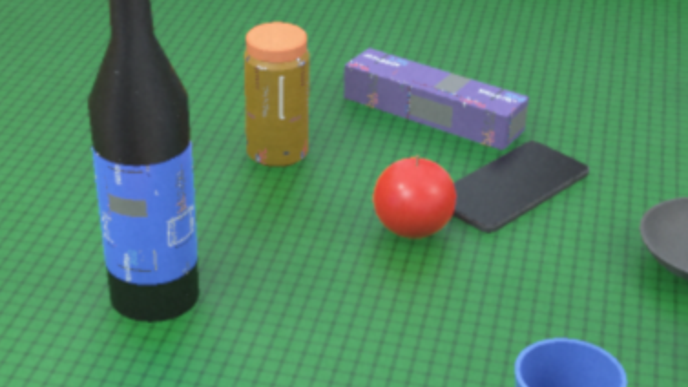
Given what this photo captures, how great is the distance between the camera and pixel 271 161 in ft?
3.848

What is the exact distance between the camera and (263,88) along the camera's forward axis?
113.2 centimetres

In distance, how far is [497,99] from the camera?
1226mm

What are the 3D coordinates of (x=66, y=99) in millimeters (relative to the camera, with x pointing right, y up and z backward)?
(-298, 101, -1288)

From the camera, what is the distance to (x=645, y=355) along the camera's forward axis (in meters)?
0.962

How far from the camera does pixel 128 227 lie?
36.47 inches

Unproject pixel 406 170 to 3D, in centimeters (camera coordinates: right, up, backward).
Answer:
(5.3, 1.9, -105.9)

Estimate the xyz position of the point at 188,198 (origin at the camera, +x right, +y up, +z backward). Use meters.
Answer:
(-0.122, -0.003, -0.940)

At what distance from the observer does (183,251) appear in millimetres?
956

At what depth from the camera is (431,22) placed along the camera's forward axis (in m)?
1.464

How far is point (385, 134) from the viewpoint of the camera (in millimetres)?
1242

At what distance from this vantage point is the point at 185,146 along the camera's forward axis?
0.914 meters
